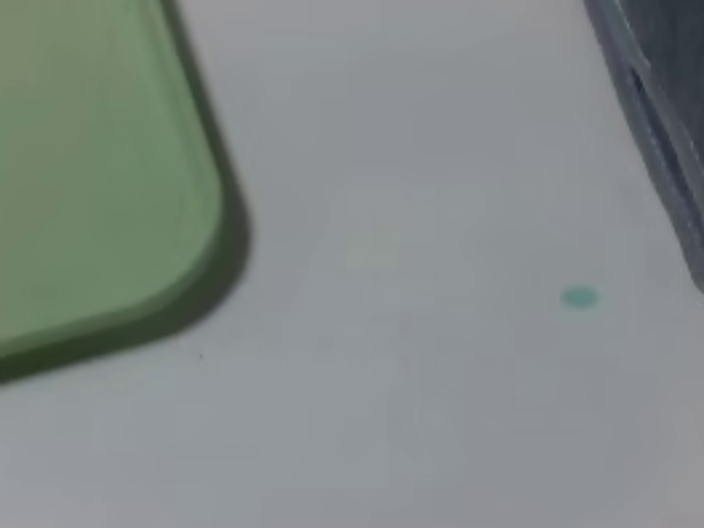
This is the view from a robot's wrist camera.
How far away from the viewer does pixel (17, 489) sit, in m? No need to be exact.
About 0.39 m.
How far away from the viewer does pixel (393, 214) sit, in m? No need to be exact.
About 0.43 m.
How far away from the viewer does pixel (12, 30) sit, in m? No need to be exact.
About 0.46 m.
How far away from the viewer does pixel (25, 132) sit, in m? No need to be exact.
About 0.44 m.
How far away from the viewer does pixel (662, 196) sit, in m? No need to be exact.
About 0.43 m.
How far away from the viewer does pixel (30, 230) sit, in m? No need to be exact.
About 0.43 m.
